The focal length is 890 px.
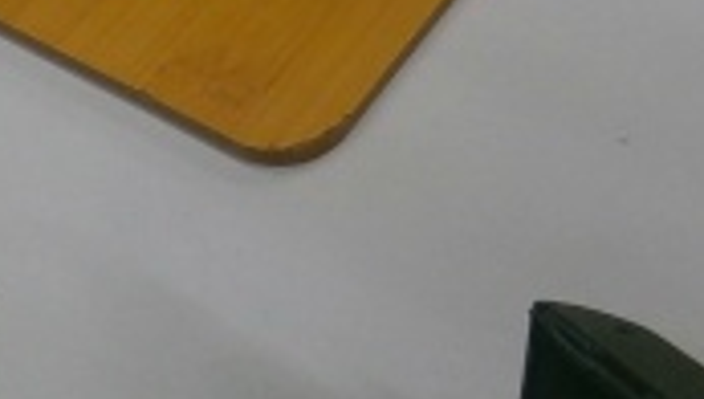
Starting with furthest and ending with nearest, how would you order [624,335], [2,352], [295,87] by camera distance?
[295,87], [2,352], [624,335]

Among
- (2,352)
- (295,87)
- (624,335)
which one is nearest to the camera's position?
(624,335)

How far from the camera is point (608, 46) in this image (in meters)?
0.166

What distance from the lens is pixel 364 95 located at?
0.157 metres

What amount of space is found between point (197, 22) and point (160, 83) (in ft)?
0.051

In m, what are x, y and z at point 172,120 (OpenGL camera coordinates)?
(-0.032, 0.014, -0.159)

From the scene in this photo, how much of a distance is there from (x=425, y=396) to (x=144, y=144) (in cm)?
6.7

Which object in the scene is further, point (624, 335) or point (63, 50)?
point (63, 50)

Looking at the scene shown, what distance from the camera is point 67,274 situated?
14.2 centimetres

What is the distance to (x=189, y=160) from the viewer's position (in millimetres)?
154

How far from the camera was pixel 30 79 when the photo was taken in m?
0.166

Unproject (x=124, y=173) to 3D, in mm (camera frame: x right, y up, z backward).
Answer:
(-40, 5, -153)

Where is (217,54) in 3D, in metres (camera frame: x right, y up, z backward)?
(-0.025, 0.026, -0.163)

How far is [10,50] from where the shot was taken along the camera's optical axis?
0.170 meters

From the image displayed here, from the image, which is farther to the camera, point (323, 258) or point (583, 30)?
point (583, 30)

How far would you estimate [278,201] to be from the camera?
0.150 metres

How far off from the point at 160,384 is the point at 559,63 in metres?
0.088

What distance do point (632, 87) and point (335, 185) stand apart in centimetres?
5.2

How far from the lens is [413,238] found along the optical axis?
0.478 feet

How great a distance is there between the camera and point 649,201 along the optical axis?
0.149 m

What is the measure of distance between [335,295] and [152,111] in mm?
50

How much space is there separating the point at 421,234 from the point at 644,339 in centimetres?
5.9

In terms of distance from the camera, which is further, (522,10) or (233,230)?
(522,10)
